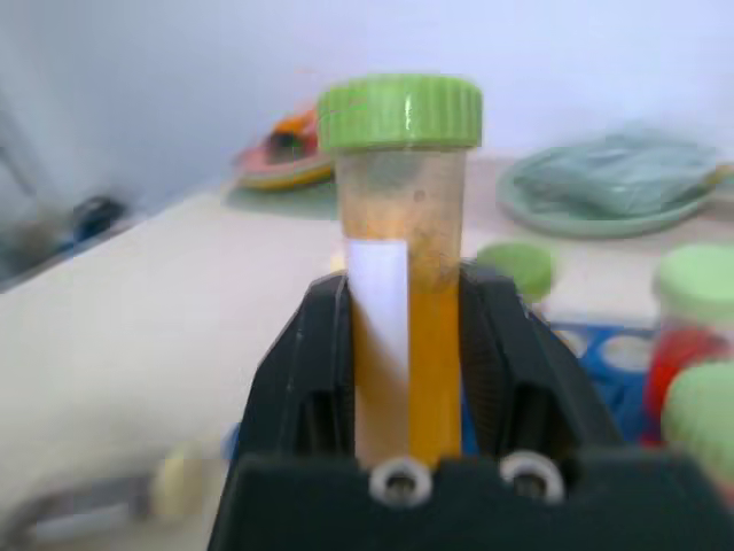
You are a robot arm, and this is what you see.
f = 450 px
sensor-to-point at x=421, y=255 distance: 8.1 centimeters
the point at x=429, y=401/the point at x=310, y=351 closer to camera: The point at x=310, y=351
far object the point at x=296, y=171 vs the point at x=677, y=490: The point at x=296, y=171
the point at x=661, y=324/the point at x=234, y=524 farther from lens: The point at x=661, y=324
